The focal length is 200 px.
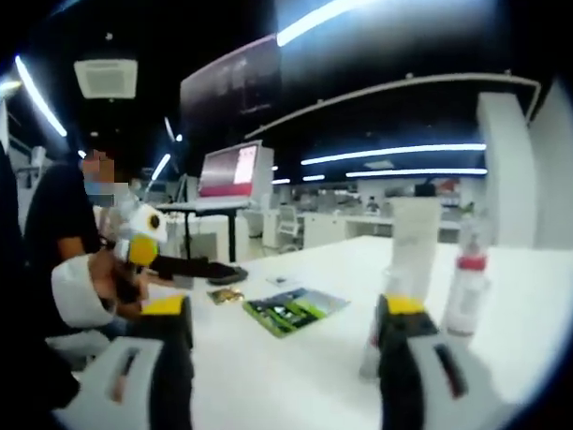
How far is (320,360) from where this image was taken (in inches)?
7.38

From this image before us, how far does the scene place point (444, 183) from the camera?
3855mm

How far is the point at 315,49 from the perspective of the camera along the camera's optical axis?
176.3 centimetres

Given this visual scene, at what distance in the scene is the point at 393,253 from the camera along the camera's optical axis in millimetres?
194

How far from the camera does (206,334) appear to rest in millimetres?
225

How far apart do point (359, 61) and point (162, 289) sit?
2.90 metres

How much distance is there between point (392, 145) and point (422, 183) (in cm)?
127.6

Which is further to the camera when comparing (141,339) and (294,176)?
(294,176)

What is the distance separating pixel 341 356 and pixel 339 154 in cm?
524.4

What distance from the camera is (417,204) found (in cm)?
17.5

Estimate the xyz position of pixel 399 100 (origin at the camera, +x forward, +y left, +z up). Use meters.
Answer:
(2.493, -1.905, 1.924)

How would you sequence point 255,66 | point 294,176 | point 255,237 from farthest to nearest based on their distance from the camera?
1. point 294,176
2. point 255,237
3. point 255,66

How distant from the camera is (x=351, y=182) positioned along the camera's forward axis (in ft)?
16.88

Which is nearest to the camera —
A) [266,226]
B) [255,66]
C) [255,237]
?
[255,66]

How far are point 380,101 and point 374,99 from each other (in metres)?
0.13

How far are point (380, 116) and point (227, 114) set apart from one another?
11.619 feet

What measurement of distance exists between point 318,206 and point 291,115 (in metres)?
2.41

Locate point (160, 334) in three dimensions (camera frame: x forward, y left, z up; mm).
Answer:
(63, 57, -55)

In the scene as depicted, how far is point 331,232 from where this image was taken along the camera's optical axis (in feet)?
9.48

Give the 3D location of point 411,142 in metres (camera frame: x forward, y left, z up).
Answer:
(3.826, -3.031, 1.744)

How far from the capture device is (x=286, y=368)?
6.85 inches

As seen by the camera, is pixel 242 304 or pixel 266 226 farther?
pixel 266 226

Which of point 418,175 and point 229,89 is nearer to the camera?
point 229,89
